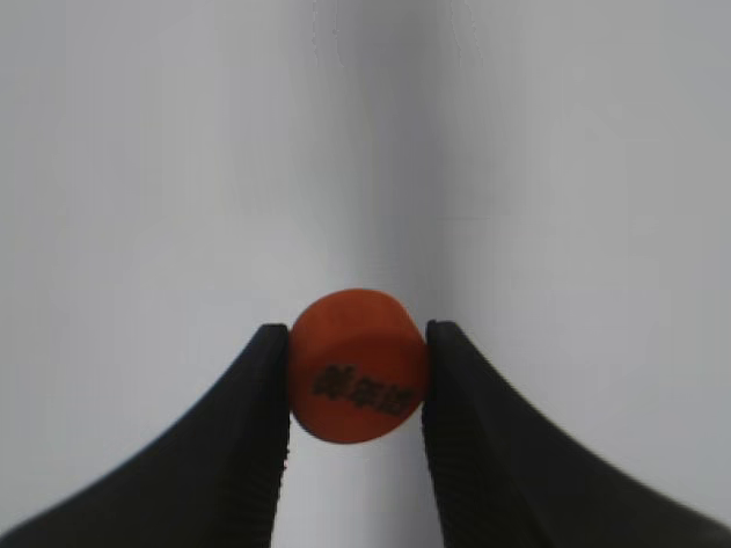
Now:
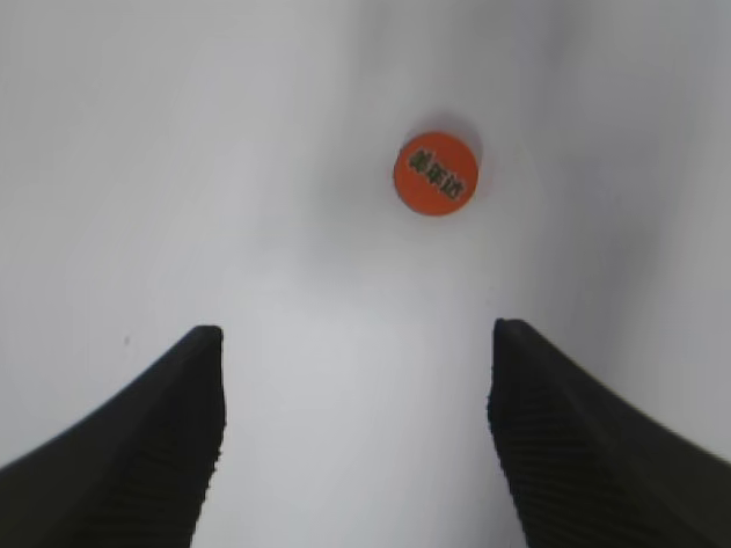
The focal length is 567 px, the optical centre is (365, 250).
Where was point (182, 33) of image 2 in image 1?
[77, 295]
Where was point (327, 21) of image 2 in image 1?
[172, 261]
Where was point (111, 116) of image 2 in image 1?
[43, 361]
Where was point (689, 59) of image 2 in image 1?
[406, 222]
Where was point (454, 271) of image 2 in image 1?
hidden
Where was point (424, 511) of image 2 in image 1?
out of view
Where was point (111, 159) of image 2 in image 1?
[51, 389]
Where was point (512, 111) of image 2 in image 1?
[310, 282]
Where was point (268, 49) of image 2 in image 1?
[138, 288]
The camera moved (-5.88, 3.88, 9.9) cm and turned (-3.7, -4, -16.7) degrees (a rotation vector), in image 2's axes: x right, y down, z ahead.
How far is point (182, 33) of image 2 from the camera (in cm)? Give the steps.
In image 1: (77, 295)
Lens distortion: small
Corrected for the turn = (77, 295) rotated by (3.7, 4, 16.7) degrees = (129, 182)
Shift in y = 182 - 33 = 149 px
Pixels from centre = 182 - 250 = -68 px
Depth = (focal length · move down - pixels from centre · move ahead) / shift = (567 · 3.88 - (-68) · 9.9) / 149 = (2199.96 - (-673.2)) / 149 = 2873.16 / 149 = 19.3 cm
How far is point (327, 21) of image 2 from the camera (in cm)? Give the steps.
In image 1: (172, 261)
Lens distortion: small
Corrected for the turn = (172, 261) rotated by (3.7, 4, 16.7) degrees = (224, 176)
Shift in y = 176 - 21 = 155 px
Pixels from centre = 176 - 250 = -74 px
Depth = (focal length · move down - pixels from centre · move ahead) / shift = (567 · 3.88 - (-74) · 9.9) / 155 = (2199.96 - (-732.6)) / 155 = 2932.56 / 155 = 18.9 cm
